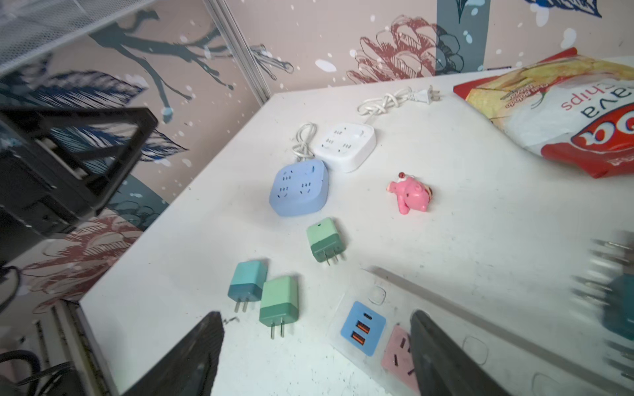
If the arm must grab whichever item is horizontally nearer the right edge of the image, which does it take, the pink pig at (412, 193) or the blue socket block at (298, 195)?
the pink pig
If the photo is cropped starting at the lower edge, would the blue socket block at (298, 195) be removed before the teal plug at (249, 275)?
no
From the camera's angle, does the pink pig at (412, 193) head right if it's pushed at the teal plug at (249, 275)?
no
